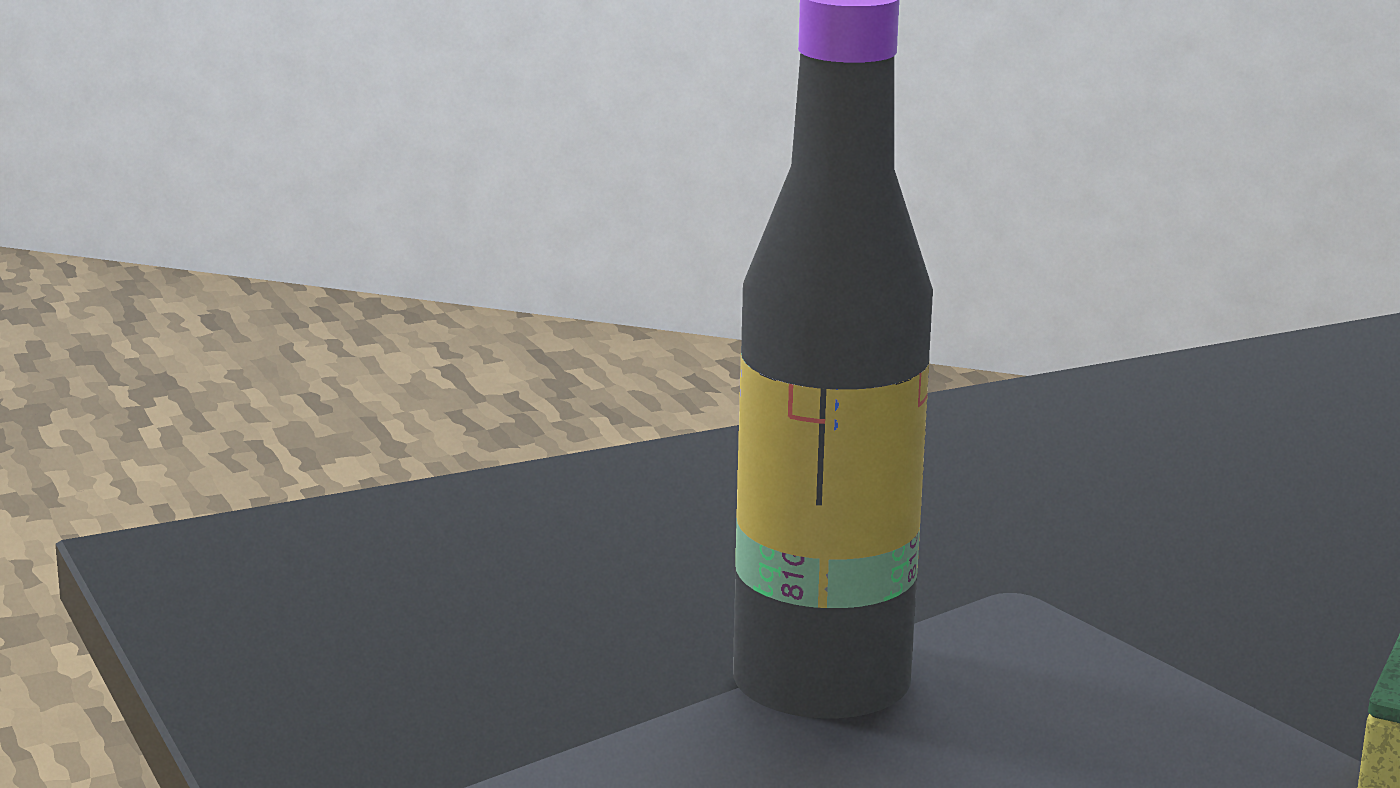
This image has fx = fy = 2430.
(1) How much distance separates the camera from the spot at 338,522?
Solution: 931 millimeters
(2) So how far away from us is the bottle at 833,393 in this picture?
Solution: 748 millimeters
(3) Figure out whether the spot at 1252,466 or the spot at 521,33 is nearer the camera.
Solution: The spot at 1252,466
